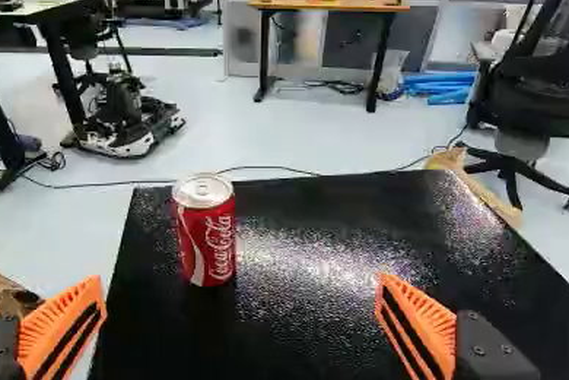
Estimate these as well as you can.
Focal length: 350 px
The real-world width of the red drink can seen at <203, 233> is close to 5.4 centimeters.
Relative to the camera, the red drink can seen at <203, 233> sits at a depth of 31.4 centimeters.
